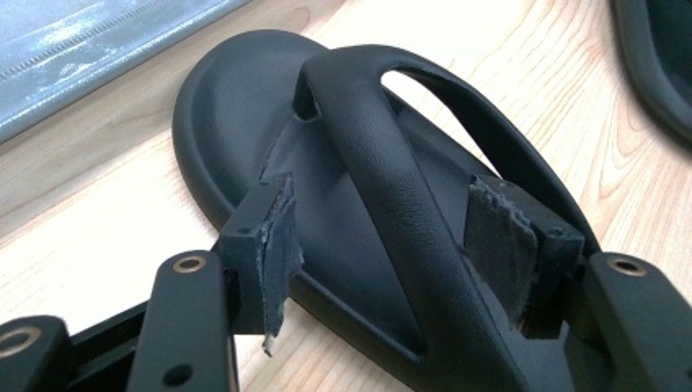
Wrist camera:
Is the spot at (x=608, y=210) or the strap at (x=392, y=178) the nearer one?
strap at (x=392, y=178)

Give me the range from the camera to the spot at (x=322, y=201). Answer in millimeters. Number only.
160

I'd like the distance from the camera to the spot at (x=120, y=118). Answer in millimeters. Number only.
173

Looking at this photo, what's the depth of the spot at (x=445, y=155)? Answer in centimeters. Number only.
17.7

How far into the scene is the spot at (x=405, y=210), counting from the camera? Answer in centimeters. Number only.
12.3

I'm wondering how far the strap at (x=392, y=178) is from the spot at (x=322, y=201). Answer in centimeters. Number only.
4.6

